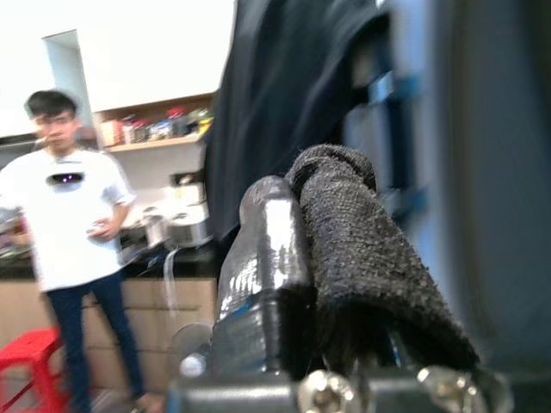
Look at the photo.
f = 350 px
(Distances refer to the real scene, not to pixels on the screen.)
Euclidean the spot at <447, 224>–the spot at <323, 217> = 21.4 cm
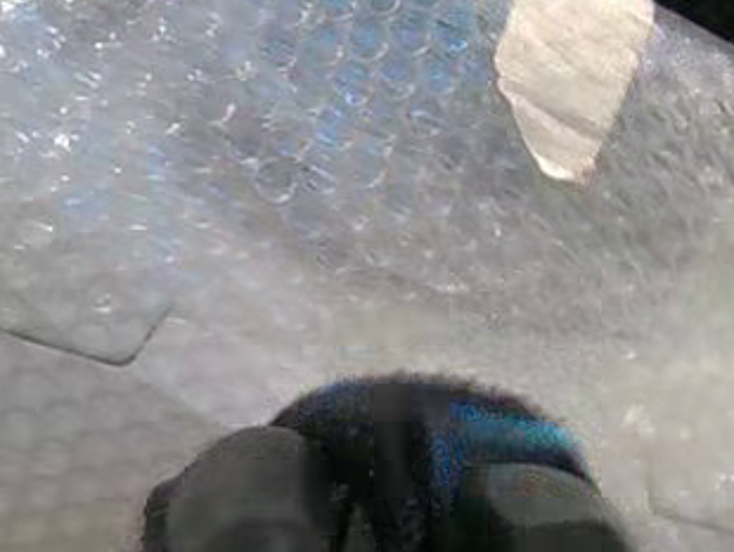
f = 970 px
Euclidean the spot at <316, 245>–the sock at <429, 437> = 11.9 cm
